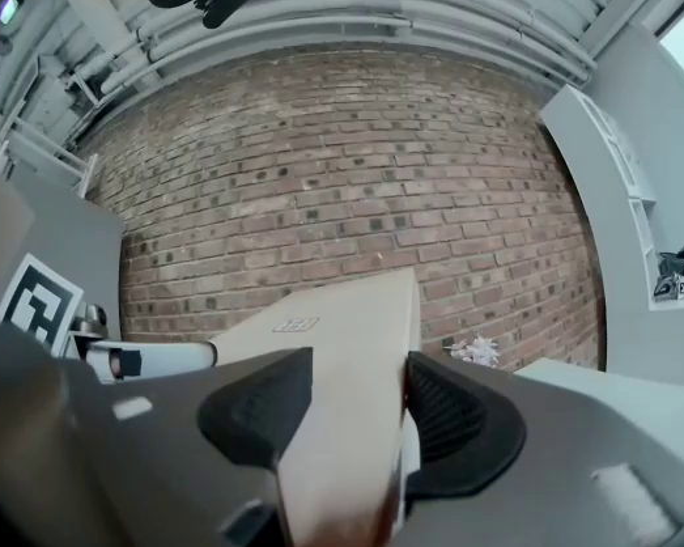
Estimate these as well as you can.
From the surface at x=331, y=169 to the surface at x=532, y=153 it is 102.4 cm.
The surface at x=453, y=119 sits 63.9 cm from the camera.
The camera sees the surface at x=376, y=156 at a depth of 61.9 cm.
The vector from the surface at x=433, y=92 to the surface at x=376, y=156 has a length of 54.5 cm.
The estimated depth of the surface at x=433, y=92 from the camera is 65.8 cm.
